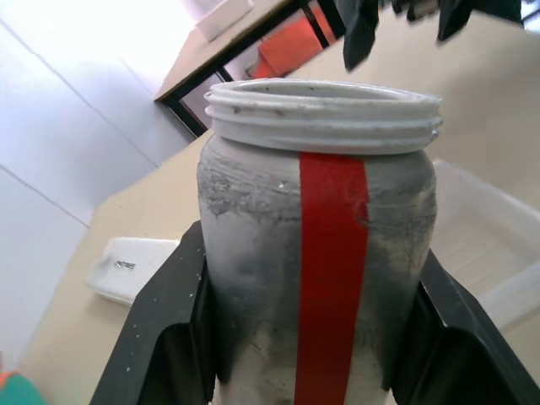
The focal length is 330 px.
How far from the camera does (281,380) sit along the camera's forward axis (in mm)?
64

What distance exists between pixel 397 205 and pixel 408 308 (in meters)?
0.022

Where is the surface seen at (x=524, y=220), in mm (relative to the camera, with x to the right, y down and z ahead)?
(169, 12, 217)

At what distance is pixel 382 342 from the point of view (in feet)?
0.206

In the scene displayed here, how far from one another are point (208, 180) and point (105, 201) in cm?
83.1

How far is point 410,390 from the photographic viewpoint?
6.4cm

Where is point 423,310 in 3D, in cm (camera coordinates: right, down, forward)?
(2.8, 2.0, 6.1)

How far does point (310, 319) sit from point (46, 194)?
2.537 feet

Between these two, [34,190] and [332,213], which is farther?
[34,190]

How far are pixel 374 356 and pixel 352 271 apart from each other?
21mm

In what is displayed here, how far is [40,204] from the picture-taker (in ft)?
2.152

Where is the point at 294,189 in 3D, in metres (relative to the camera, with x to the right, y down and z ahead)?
(0.004, -0.002, 0.054)

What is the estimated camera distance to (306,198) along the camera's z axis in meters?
0.054

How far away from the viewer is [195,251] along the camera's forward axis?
0.070 m

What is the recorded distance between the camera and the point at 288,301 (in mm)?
57

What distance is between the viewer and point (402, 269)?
2.30 inches

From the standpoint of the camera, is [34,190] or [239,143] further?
[34,190]

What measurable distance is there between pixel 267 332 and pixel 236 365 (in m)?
0.013

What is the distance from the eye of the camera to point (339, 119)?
0.053 meters

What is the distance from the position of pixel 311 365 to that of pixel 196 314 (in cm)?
2.4
